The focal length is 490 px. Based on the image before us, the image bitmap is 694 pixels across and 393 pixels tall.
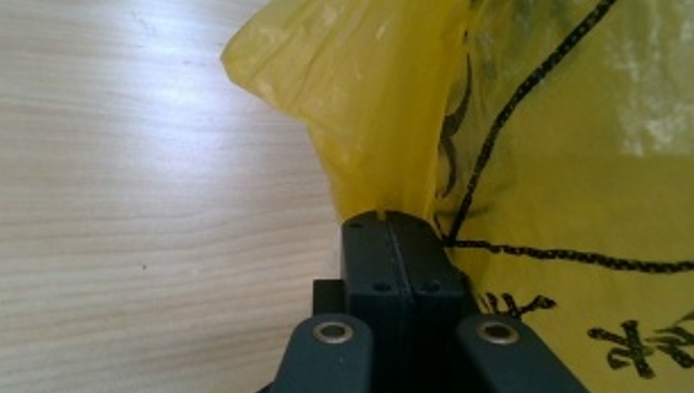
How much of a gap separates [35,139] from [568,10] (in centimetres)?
22.4

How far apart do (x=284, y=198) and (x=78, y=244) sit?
98 millimetres

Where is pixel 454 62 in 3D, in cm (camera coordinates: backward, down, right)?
(-11.2, -3.0, 2.4)

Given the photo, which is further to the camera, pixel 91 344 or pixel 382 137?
pixel 91 344

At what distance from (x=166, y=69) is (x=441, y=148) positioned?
0.787 feet

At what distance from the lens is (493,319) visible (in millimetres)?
77

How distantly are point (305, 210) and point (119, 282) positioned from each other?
97 mm

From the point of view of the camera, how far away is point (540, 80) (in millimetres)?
120

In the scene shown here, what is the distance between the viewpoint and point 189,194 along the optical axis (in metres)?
0.23

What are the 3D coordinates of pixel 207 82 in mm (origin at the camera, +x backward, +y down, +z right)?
(-313, -71, -88)

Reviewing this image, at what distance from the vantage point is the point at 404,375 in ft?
0.27

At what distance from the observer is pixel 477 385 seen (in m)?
0.07

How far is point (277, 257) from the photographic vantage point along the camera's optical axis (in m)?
0.22

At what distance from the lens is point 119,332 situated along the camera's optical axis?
170mm

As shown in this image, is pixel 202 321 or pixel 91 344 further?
pixel 202 321

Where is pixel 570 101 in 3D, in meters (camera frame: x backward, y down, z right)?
(-0.118, -0.022, 0.053)

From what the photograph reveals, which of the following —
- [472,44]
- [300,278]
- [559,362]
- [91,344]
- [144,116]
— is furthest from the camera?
[144,116]

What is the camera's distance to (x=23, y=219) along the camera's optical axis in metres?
0.19

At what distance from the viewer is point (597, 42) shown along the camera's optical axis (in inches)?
4.57

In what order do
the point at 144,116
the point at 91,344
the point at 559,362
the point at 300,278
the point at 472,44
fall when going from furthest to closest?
the point at 144,116, the point at 300,278, the point at 91,344, the point at 472,44, the point at 559,362

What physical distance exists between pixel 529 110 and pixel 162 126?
0.20m

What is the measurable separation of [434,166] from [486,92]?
0.076 ft

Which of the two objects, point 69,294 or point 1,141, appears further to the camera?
point 1,141
